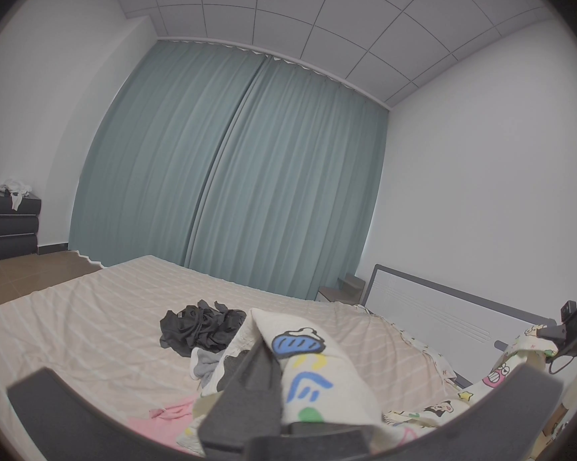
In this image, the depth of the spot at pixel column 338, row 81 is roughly 169.5 cm.
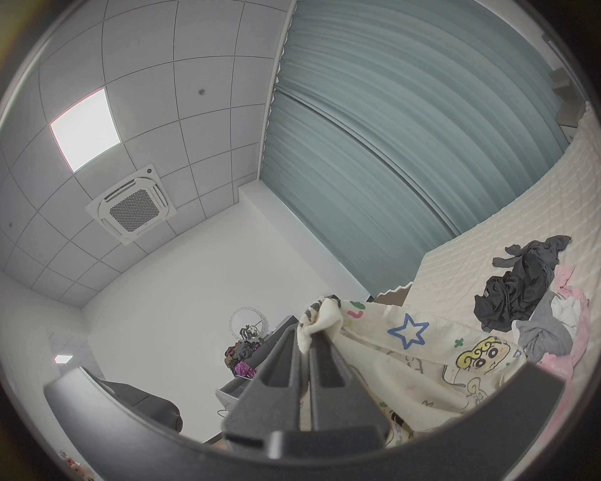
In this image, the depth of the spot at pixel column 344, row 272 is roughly 248.1 cm.
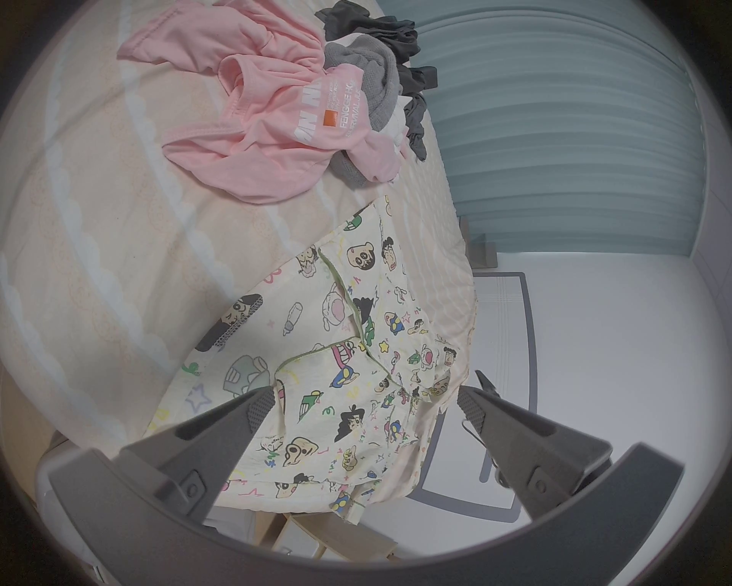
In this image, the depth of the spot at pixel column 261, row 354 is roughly 16.4 cm.
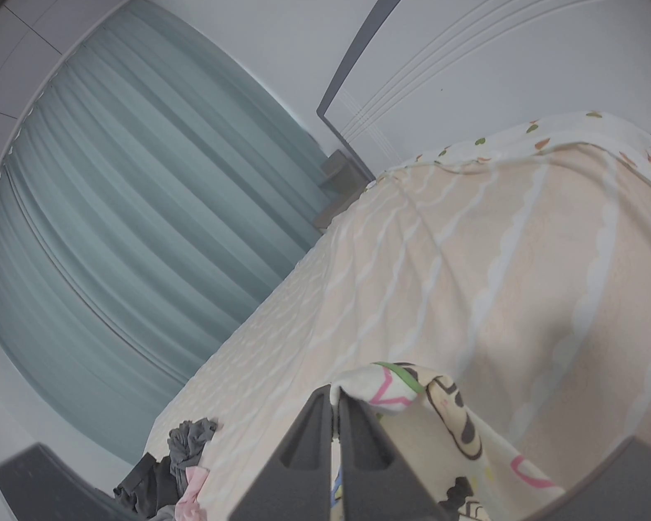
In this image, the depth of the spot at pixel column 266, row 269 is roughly 126.3 cm.
